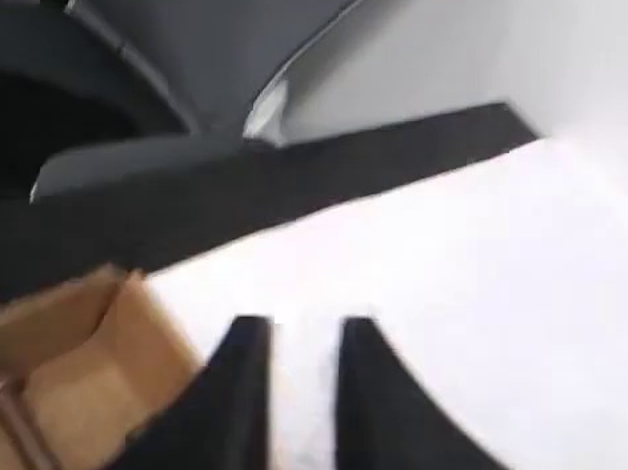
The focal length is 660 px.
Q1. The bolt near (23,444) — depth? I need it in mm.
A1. Around 268 millimeters.

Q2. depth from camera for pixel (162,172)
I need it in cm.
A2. Estimated at 39.2 centimeters.

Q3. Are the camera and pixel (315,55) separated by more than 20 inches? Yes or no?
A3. Yes.

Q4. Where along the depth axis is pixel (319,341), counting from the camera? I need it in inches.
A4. Its depth is about 14.5 inches.

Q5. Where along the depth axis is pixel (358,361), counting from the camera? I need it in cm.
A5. 9.9 centimeters from the camera.

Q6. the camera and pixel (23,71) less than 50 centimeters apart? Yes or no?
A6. No.

